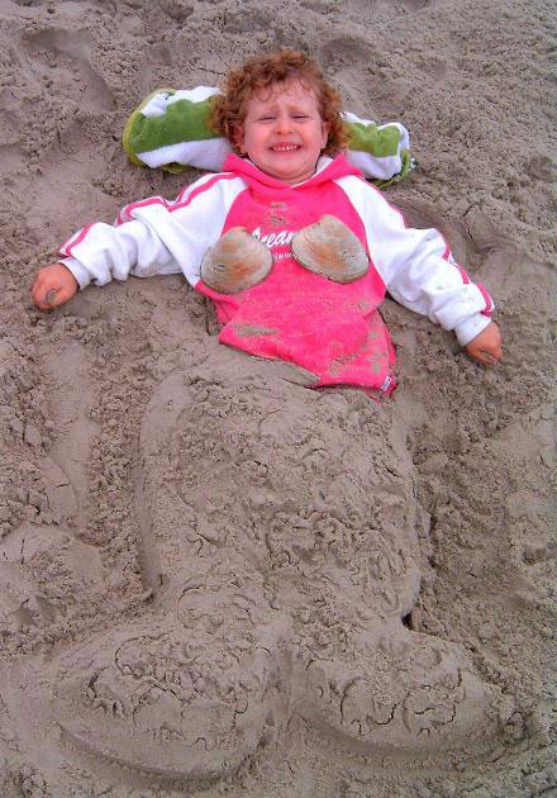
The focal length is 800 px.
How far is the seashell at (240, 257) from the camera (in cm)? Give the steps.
Endpoints: (258, 238), (211, 289)
Physical size ≈ 22.4 cm
Size in pixels = √((258 − 211)² + (289 − 238)²) = 69 px
Depth = focal length × physical size / size in pixels = 800 × 22.4 / 69 = 259.7 cm
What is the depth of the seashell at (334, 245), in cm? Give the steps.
Endpoints: (312, 223), (347, 283)
Physical size ≈ 22.4 cm
Size in pixels = √((347 − 312)² + (283 − 223)²) = 69 px
Depth = focal length × physical size / size in pixels = 800 × 22.4 / 69 = 259.7 cm
